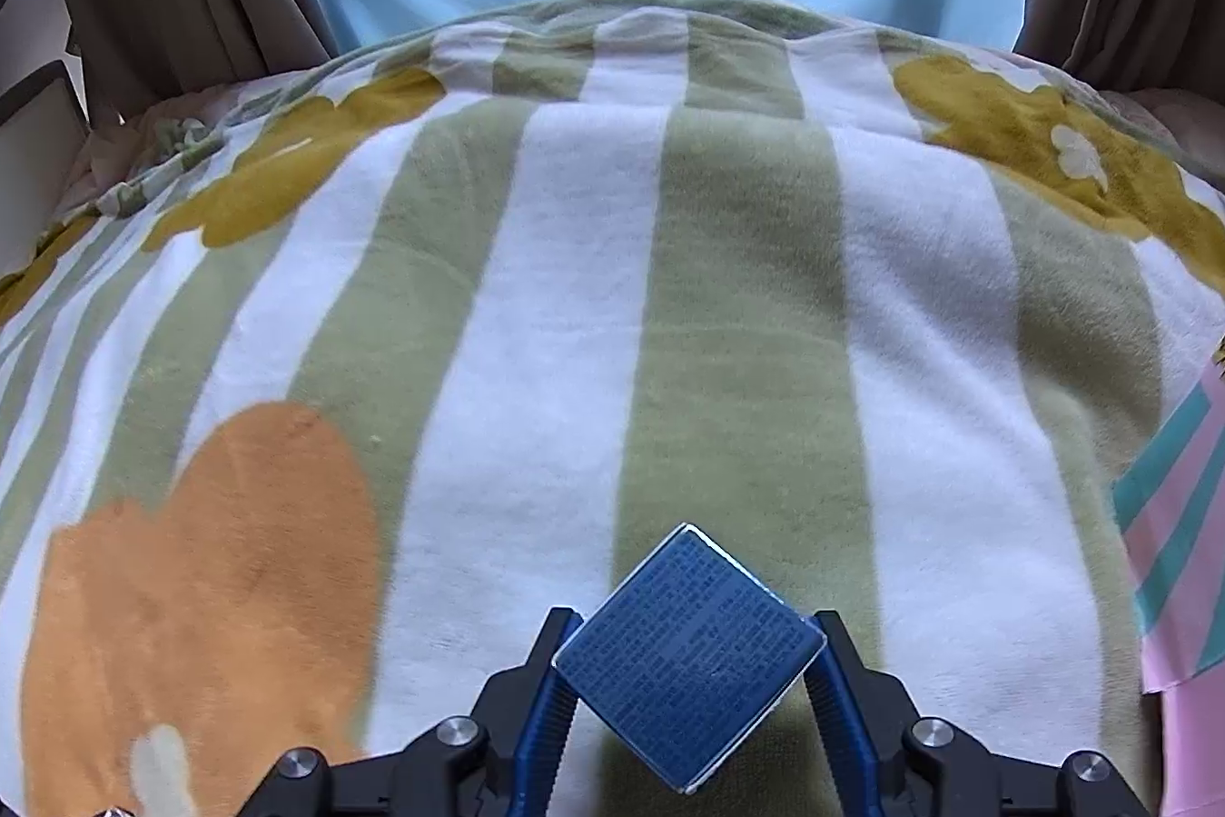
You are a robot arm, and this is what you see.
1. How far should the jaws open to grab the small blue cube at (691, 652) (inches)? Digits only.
1.4
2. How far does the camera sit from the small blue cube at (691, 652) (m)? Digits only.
0.093
